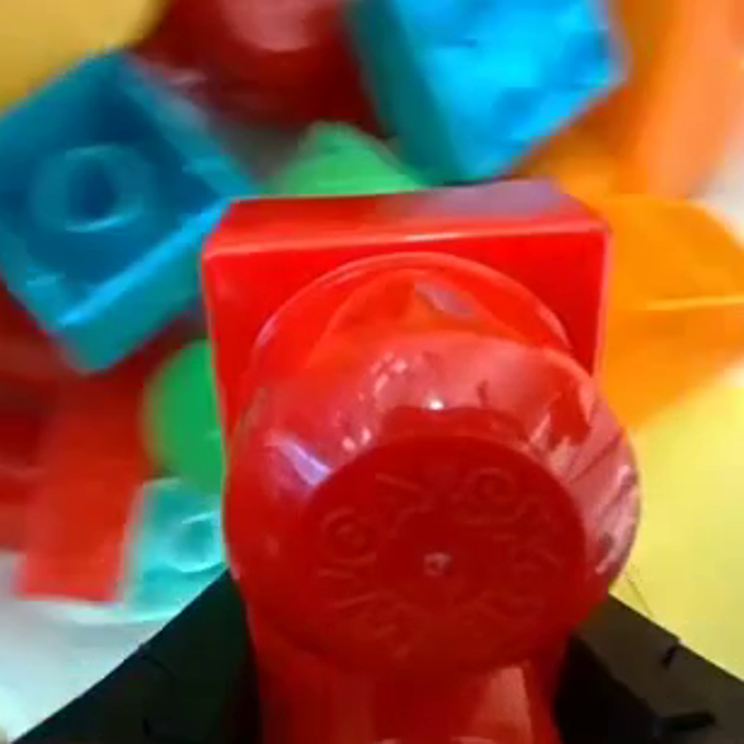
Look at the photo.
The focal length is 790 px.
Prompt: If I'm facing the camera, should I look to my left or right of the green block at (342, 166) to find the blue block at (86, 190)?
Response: right

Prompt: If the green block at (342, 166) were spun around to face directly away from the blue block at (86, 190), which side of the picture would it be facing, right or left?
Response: right

